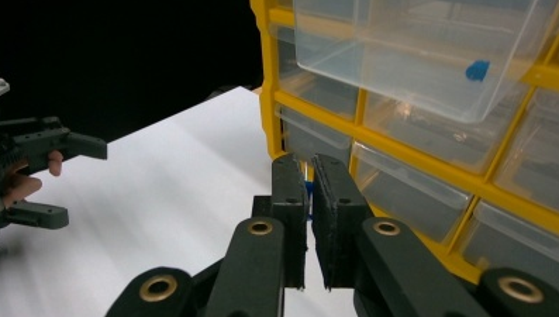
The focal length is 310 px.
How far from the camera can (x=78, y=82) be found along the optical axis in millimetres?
1221

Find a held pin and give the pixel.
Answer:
(309, 196)

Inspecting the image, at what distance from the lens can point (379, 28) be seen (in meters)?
0.151

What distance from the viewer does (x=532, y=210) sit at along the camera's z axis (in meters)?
0.216

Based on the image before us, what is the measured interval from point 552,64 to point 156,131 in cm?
52.8

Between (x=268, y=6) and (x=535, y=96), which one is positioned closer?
(x=535, y=96)

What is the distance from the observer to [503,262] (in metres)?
0.257

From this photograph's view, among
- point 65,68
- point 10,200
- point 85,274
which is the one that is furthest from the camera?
point 65,68

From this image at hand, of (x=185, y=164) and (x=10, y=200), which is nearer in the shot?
(x=10, y=200)

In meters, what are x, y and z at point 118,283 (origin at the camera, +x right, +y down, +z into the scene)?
(-0.168, 0.131, 0.318)

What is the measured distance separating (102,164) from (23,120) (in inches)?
6.96

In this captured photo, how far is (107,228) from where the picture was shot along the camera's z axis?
377mm

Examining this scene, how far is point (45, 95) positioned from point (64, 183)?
95.7 centimetres

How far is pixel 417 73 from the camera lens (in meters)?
0.147

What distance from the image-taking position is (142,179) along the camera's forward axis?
448 millimetres

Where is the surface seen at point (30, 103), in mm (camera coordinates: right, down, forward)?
(-934, -206, 1140)

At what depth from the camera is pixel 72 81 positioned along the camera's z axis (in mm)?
1206

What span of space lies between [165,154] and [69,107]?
102.7cm
